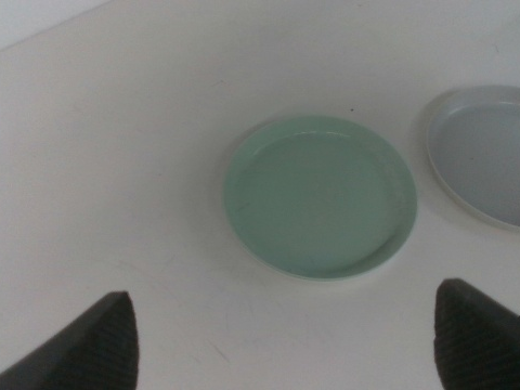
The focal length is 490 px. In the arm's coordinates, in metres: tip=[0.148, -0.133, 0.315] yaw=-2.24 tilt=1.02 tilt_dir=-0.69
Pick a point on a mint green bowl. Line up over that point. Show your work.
Mint green bowl: at (321, 190)
Where the gripper would land: below the image
Error right in the image ≈ 0.048 m
Error up in the image ≈ 0.236 m
Image right, in the arm's axes = (cos(yaw), sin(yaw)) = (cos(-2.24), sin(-2.24)) = (-0.620, -0.784)
Image up, in the arm's axes = (-sin(yaw), cos(yaw)) = (0.784, -0.620)
Move = error right · image right + error up · image up = 0.048 · (-0.620, -0.784) + 0.236 · (0.784, -0.620) = (0.155, -0.184) m
New position = tip + move = (0.148, -0.133) + (0.155, -0.184) = (0.303, -0.317) m
Distance to move = √(0.155² + (-0.184)²) = 0.241 m
Lined up already (within 0.02 m)? 0.241 ≥ 0.02, so no
